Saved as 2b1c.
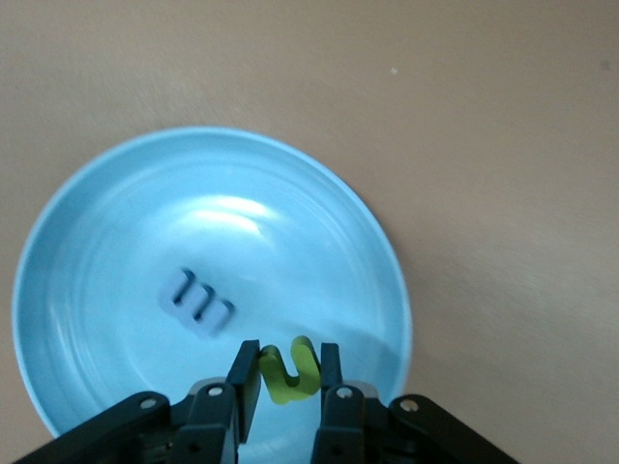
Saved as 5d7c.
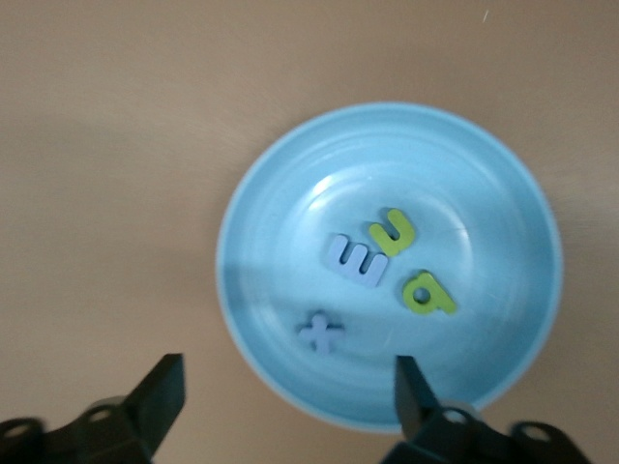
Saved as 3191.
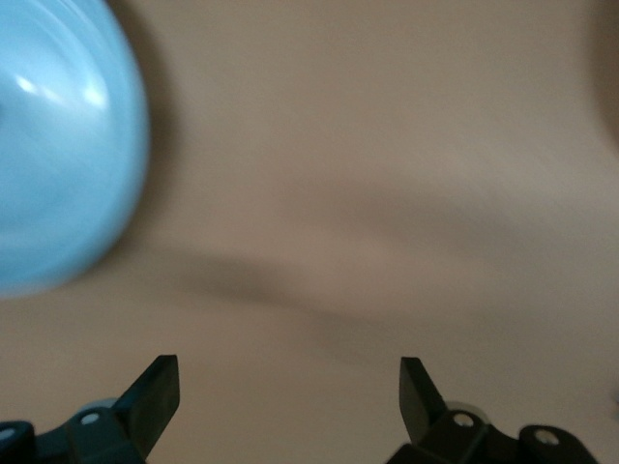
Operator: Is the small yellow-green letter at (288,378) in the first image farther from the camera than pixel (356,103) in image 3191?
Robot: no
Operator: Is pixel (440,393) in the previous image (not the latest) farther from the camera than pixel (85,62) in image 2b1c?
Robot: yes
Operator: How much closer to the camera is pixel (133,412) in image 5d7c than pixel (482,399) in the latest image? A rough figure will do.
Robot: 6 inches
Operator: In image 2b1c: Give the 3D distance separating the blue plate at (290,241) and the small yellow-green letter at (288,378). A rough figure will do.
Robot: 3 inches
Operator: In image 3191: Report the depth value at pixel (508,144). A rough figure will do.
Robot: 9 inches
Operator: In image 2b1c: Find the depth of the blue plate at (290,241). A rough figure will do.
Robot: 8 inches
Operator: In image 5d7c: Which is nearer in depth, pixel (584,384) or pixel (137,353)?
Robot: pixel (584,384)
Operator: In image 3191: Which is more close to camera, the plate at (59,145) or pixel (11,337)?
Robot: the plate at (59,145)
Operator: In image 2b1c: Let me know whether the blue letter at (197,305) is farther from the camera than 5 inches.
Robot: yes
